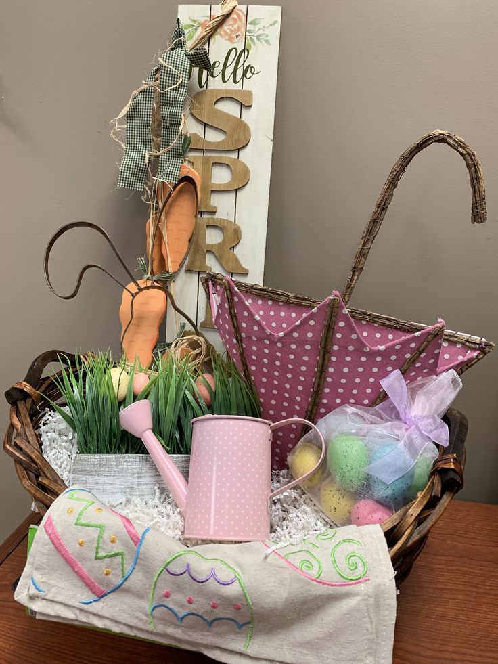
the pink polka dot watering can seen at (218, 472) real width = 0.177 meters.
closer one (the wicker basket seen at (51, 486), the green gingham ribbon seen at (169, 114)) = The wicker basket.
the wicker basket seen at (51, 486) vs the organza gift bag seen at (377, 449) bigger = The wicker basket.
